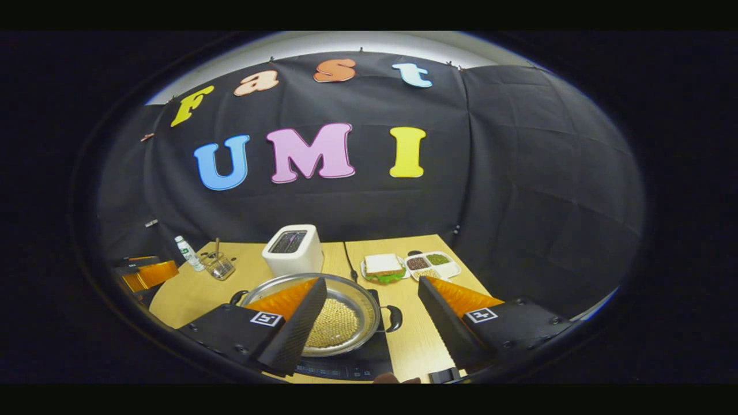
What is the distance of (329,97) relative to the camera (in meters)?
0.500

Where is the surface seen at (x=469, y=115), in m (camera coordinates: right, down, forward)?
(0.503, -0.604, 0.580)

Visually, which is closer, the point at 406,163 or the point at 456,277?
the point at 456,277

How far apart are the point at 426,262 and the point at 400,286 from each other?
14.1 centimetres

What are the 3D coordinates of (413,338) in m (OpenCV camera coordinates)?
(0.092, 0.279, 0.275)

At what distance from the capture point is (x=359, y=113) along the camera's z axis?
1.830ft

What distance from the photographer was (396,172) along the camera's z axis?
2.293ft

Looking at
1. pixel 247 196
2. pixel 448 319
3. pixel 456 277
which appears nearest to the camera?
pixel 448 319

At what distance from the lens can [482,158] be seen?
2.129ft

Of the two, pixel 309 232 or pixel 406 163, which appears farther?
pixel 406 163

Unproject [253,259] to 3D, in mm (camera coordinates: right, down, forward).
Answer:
(-466, 171, 565)

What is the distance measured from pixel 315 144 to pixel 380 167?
0.285 metres

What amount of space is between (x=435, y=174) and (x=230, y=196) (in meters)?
0.997

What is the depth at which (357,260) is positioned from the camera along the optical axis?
0.569 metres

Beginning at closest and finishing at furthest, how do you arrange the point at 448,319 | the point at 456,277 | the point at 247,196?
the point at 448,319 → the point at 456,277 → the point at 247,196

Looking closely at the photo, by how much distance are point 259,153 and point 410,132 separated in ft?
2.143

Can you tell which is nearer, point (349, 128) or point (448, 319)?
point (448, 319)

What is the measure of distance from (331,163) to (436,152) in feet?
1.494

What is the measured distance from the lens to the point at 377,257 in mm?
504

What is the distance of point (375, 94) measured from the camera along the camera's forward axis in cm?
51.8

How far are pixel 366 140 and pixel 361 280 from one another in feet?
1.873

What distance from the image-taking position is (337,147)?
0.617 m

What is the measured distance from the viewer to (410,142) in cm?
64.0
